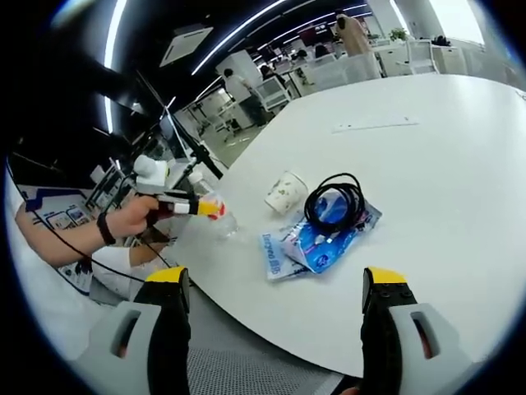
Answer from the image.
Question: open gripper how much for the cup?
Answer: 5.8 centimetres

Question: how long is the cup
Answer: 8.2 centimetres

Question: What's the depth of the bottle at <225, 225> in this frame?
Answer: 40.1 centimetres

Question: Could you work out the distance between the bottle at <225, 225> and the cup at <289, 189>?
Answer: 17.6 centimetres

